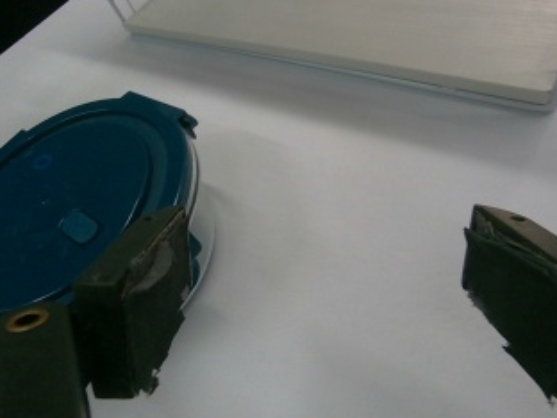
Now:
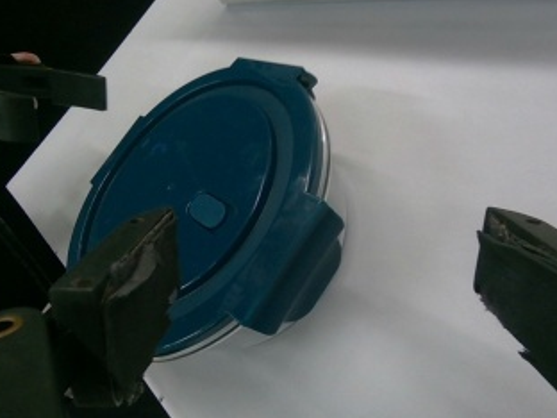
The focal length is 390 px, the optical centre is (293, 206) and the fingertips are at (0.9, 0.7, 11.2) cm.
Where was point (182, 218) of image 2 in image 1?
[55, 233]
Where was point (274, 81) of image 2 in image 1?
[158, 118]
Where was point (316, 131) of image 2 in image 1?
[188, 167]
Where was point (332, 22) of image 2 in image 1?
[225, 68]
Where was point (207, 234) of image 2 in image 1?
[77, 249]
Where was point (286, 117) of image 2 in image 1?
[164, 151]
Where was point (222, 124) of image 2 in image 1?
[102, 149]
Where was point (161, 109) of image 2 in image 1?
[46, 127]
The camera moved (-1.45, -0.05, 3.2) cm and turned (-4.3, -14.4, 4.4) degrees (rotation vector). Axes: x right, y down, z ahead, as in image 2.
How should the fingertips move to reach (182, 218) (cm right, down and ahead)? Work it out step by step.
In image 1: (55, 233)
Lens distortion: small
With the camera's turn undone = (55, 233) rotated by (4.3, 14.4, -4.4) degrees = (176, 215)
Parallax in x = 176 - 182 = -6 px, too small to triangulate
Depth ~ 16.7 cm
Right of the camera = (x - centre x) * depth / focal length = (182 - 293) * 16.7 / 390 = -4.8 cm
Down from the camera = (y - centre y) * depth / focal length = (218 - 206) * 16.7 / 390 = 0.5 cm
Offset = (right, down, depth) - fingertips = (-4.8, 0.5, 16.7) - (0.9, 0.7, 11.2) = (-5.7, -0.2, 5.5) cm
Between the fingers? no
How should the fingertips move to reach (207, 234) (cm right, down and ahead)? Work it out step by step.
In image 1: (77, 249)
Lens distortion: small, but the parallax is too slight for a reliable depth
Depth ~ 15.3 cm
Right of the camera = (x - centre x) * depth / focal length = (207 - 293) * 15.3 / 390 = -3.4 cm
Down from the camera = (y - centre y) * depth / focal length = (234 - 206) * 15.3 / 390 = 1.1 cm
Offset = (right, down, depth) - fingertips = (-3.4, 1.1, 15.3) - (0.9, 0.7, 11.2) = (-4.3, 0.4, 4.1) cm
Between the fingers? no
